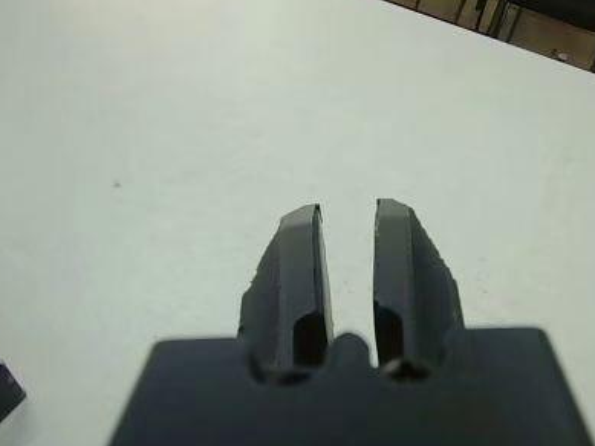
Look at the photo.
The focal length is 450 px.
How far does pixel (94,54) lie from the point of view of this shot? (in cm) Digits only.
37

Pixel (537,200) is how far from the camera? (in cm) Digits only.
29

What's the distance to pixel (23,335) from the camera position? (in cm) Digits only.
20

